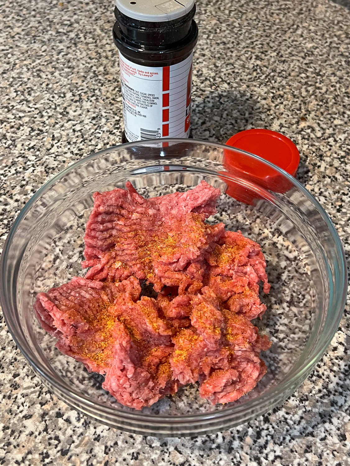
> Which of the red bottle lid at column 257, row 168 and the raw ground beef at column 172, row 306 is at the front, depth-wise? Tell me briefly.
That would be the raw ground beef.
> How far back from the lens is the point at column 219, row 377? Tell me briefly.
Looks like 41.9 centimeters.
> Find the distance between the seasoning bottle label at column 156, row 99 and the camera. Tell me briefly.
It's roughly 49.9 centimeters from the lens.
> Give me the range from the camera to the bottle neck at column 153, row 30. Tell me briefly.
Its depth is about 44.9 centimeters.
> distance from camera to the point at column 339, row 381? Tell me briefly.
The camera is 46.1 centimeters from the point at column 339, row 381.
